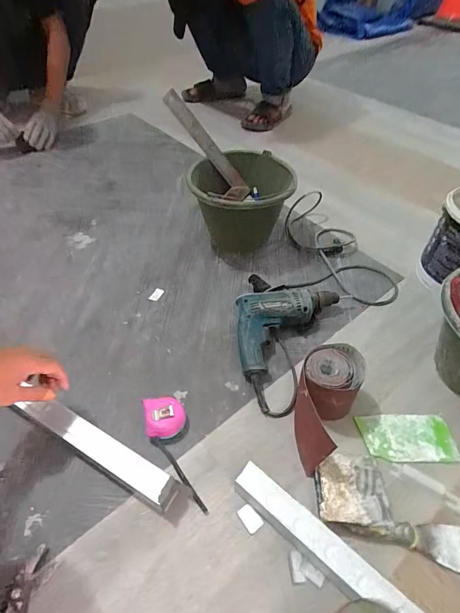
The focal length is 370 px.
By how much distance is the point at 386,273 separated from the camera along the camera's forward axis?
845 mm

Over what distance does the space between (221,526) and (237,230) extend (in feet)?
2.019

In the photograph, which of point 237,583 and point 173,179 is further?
point 173,179

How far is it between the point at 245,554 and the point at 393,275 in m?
0.632

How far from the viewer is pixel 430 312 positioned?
30.23 inches

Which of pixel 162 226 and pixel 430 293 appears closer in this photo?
pixel 430 293

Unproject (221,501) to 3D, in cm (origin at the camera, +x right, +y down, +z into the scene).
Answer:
(-1.2, 28.6, 54.5)

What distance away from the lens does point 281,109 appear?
1.331 meters

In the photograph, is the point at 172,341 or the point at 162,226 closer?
the point at 172,341

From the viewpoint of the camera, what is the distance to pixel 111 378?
676 millimetres

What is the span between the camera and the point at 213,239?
92.2 centimetres

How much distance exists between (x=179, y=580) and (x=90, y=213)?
0.893 meters

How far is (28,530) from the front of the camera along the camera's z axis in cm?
51.6

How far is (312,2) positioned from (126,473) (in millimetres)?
1431

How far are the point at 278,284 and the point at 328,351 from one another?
26.5 cm

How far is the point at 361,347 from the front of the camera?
724 mm

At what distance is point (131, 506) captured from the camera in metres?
0.538

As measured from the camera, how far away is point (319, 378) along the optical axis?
57.0 cm

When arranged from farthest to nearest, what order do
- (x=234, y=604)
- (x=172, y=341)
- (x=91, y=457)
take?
1. (x=172, y=341)
2. (x=91, y=457)
3. (x=234, y=604)

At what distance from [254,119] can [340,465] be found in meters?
1.183

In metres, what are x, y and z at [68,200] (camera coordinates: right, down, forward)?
(-0.453, -0.299, 1.041)

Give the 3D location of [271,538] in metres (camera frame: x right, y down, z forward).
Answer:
(0.058, 0.321, 0.513)

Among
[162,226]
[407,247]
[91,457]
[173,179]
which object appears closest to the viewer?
[91,457]
